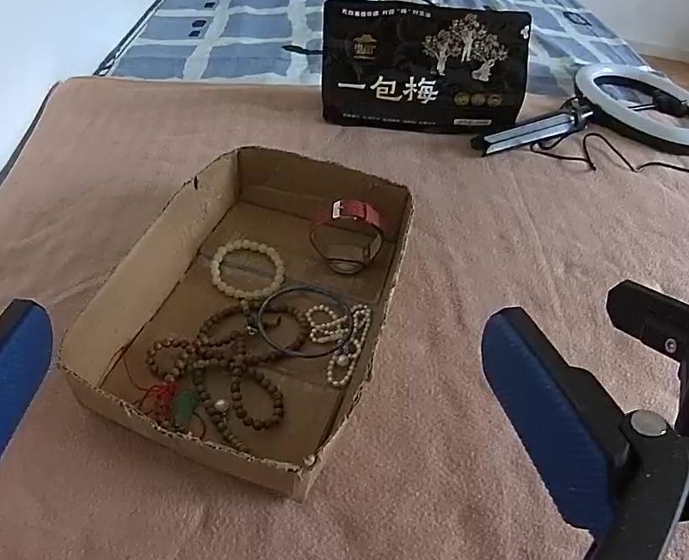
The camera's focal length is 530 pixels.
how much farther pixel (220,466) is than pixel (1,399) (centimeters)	20.6
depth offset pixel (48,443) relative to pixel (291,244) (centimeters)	-14.3
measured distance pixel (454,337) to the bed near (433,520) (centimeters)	14.7
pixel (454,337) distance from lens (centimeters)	40.7
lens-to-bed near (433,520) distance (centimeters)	30.9
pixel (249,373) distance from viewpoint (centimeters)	35.5
